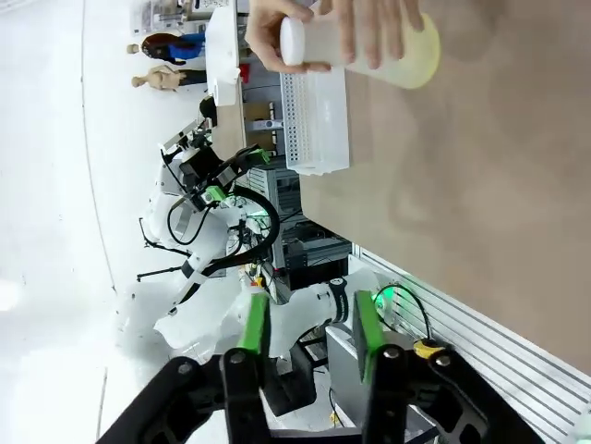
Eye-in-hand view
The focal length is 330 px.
From the camera, how far is the spot at pixel [430, 339]? I need it in cm.
73.5 centimeters
Of the spot at pixel [433, 177] and the spot at pixel [97, 380], which sits deeper in the scene?
the spot at pixel [97, 380]
Is the spot at pixel [279, 332] or the spot at pixel [138, 140] the nearer one?
the spot at pixel [279, 332]
